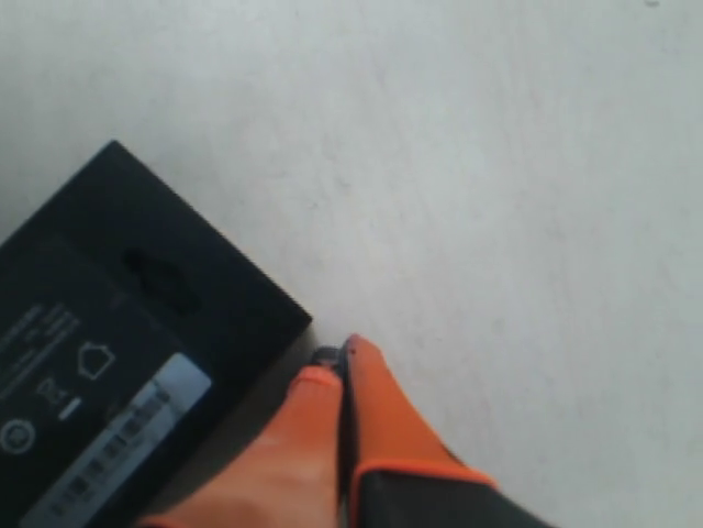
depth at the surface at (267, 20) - 5.1 in.
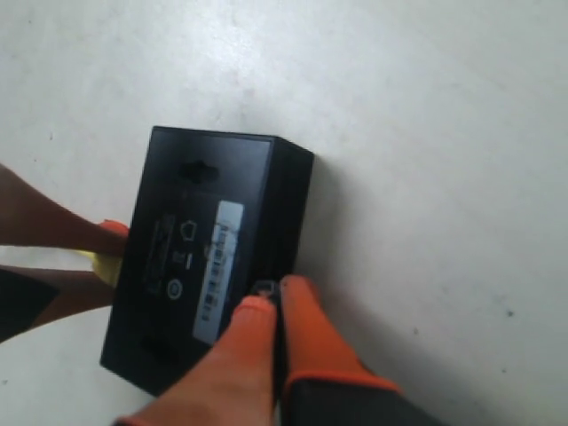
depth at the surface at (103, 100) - 7.9 in.
